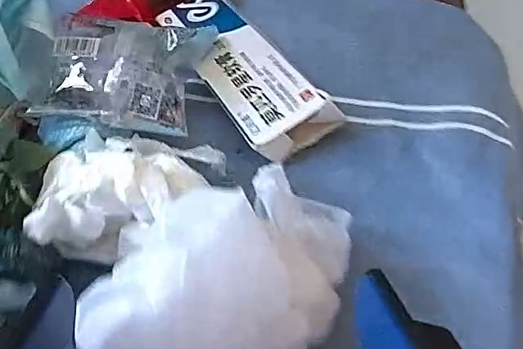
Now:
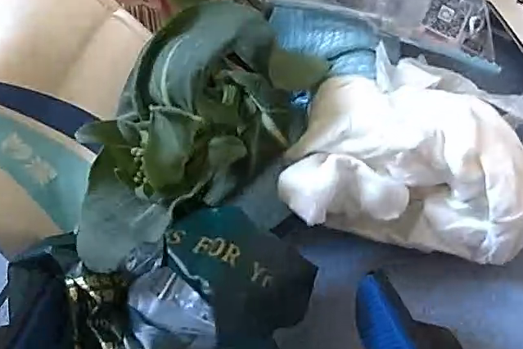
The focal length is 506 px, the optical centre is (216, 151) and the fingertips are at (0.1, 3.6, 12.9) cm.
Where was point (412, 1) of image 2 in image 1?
[120, 96]
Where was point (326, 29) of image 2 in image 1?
[69, 126]
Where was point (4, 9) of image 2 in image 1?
out of view
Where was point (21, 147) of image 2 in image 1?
out of view
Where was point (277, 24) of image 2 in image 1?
[42, 128]
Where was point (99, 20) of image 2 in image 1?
out of view
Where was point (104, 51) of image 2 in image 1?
out of view
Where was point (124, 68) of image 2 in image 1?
out of view
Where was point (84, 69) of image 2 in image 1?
out of view
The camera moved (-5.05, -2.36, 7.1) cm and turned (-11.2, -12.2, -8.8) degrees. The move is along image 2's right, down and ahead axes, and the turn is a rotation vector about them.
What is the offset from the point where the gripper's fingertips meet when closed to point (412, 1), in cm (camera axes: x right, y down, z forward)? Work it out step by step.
Match in image 1: (120, 96)
Lens distortion: too large to triangulate
Depth: about 14.6 cm
Right of the camera: about 6.2 cm
Down from the camera: about -4.7 cm
Offset = (right, down, depth) - fingertips = (6.2, -4.7, 14.6) - (0.1, 3.6, 12.9) = (6.1, -8.3, 1.7) cm
Between the fingers? no
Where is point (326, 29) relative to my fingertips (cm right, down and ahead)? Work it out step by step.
Match in image 1: (69, 126)
Lens distortion: too large to triangulate
Depth: about 15.8 cm
Right of the camera: about 3.6 cm
Down from the camera: about -4.0 cm
Offset = (right, down, depth) - fingertips = (3.6, -4.0, 15.8) - (0.1, 3.6, 12.9) = (3.5, -7.6, 2.9) cm
Between the fingers? no
